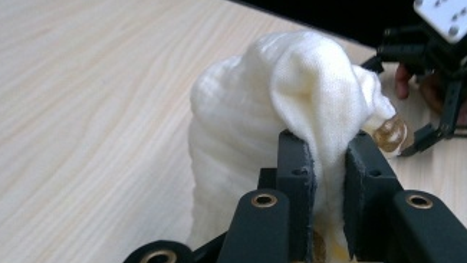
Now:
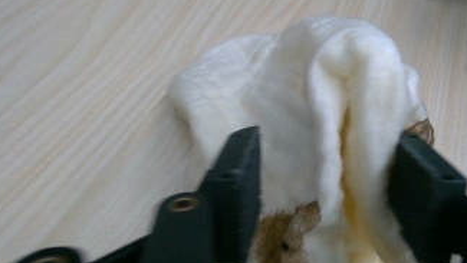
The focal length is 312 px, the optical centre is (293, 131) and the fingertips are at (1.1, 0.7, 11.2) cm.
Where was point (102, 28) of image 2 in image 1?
[98, 131]
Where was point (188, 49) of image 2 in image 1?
[168, 144]
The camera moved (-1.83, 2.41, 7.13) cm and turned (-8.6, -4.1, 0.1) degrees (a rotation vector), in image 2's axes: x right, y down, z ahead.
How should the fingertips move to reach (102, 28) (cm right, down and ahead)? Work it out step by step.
Same point in image 1: (98, 131)
Lens distortion: small
Without the rotation = (98, 131) rotated by (8.6, 4.1, -0.1) degrees = (126, 85)
Disparity in y = 85 - 28 = 57 px
Pixels from centre = 85 - 131 = -46 px
Depth = (focal length * move down - pixels from centre * move ahead) / disparity = (312 * 2.41 - (-46) * 7.13) / 57 = (751.92 - (-327.98)) / 57 = 1079.9 / 57 = 18.9 cm
Right of the camera = (x - centre x) * depth / focal length = (102 - 293) * 18.9 / 312 = -11.6 cm
Down from the camera = (y - centre y) * depth / focal length = (28 - 131) * 18.9 / 312 = -6.2 cm
From the fingertips = (right, down, depth) - fingertips = (-11.6, -6.2, 18.9) - (1.1, 0.7, 11.2) = (-12.7, -6.9, 7.7) cm
Would the fingertips close on that exact spot? no
